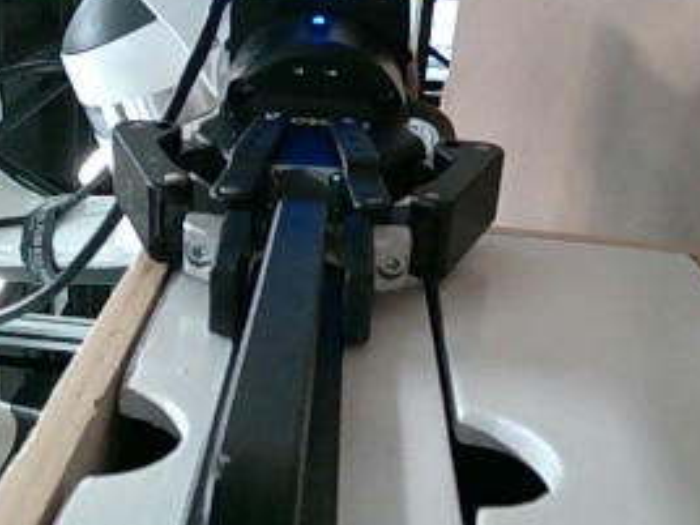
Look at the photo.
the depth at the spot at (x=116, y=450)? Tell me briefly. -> The scene depth at the spot at (x=116, y=450) is 232 millimetres.
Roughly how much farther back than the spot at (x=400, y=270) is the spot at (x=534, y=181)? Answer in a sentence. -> Seen from the camera, the spot at (x=534, y=181) lies further off than the spot at (x=400, y=270) by about 444 millimetres.
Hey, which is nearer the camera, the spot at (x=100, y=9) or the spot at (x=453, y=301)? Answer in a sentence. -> Of the spot at (x=100, y=9) and the spot at (x=453, y=301), the one in front from the camera's view is the spot at (x=453, y=301).
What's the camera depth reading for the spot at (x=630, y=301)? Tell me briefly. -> The spot at (x=630, y=301) is at a depth of 321 millimetres.
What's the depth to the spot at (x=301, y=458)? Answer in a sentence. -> From the look of it, the spot at (x=301, y=458) is 161 millimetres from the camera.
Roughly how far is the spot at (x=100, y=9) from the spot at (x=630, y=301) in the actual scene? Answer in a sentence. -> The real-world distance between the spot at (x=100, y=9) and the spot at (x=630, y=301) is approximately 279 millimetres.
